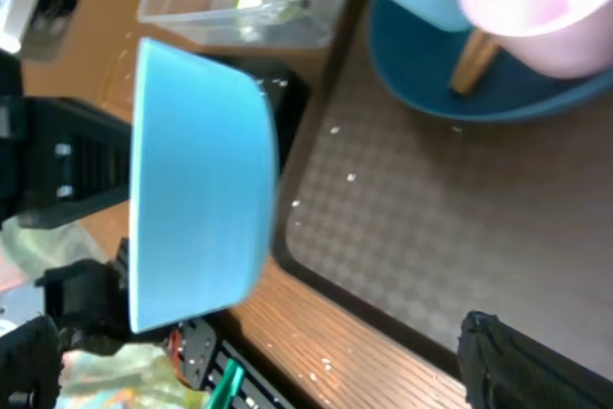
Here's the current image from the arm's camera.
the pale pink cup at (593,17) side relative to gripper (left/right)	right
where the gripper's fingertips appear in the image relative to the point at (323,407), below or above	above
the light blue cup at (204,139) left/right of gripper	left
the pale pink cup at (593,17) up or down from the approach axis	up
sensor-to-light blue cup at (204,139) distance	13.6 centimeters
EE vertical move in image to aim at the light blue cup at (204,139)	up
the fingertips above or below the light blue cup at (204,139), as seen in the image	below
